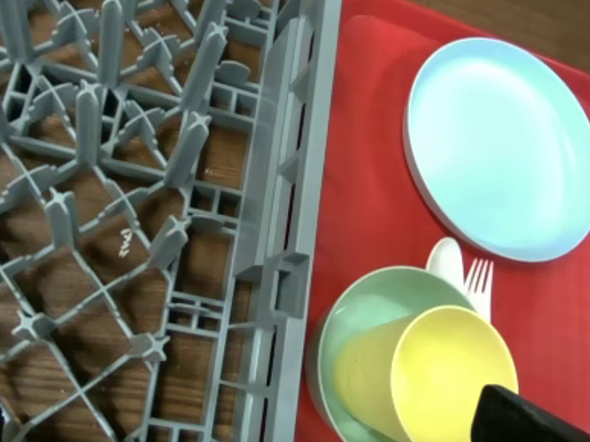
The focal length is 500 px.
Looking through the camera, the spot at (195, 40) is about 32 centimetres away.
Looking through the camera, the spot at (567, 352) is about 40 centimetres away.
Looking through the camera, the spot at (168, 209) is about 30 centimetres away.
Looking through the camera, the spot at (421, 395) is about 25 centimetres away.
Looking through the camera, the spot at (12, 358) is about 25 centimetres away.
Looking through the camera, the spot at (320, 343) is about 27 centimetres away.
